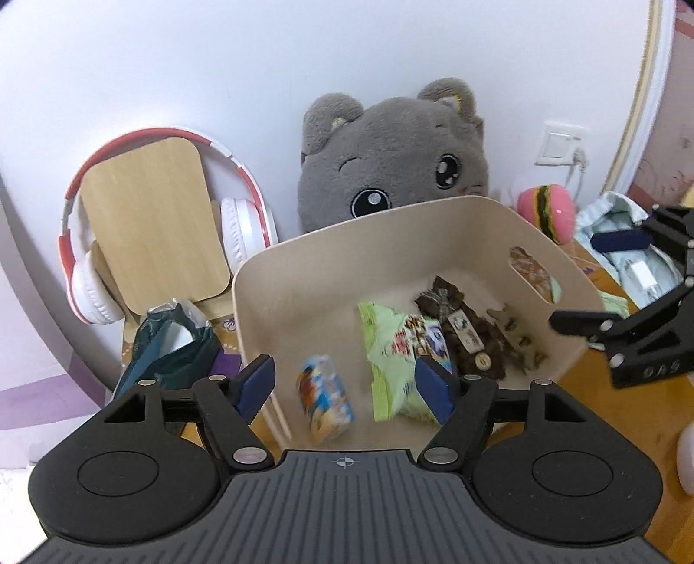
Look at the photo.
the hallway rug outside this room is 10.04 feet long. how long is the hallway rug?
10.04 feet

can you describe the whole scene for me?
a beige bin holding a few packaged items sits on a wooden table against a pale wall, with a stuffed animal behind it. headphones and a wooden board are off to the left, and a burger-like toy is on the right. black gripper parts show along the bottom, and another black robot part reaches in from the right.

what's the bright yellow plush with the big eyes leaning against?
the plush is grey, and it's by the wall

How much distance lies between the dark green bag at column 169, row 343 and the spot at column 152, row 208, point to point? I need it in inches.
5.1 inches

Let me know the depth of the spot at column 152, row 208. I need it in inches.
10.2 inches

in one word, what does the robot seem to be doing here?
packing

